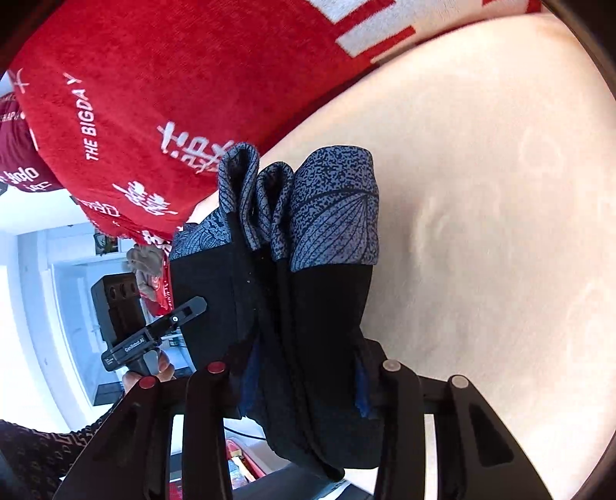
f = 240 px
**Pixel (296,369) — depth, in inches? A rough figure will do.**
Looks like 4 inches.

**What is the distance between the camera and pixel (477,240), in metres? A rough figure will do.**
0.10 metres.

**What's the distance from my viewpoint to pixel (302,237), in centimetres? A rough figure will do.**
Maybe 10 centimetres.

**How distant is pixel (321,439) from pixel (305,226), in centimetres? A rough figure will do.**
Just about 11 centimetres.

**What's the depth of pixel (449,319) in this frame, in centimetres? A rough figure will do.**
Estimated at 11 centimetres.

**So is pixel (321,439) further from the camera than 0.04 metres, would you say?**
yep

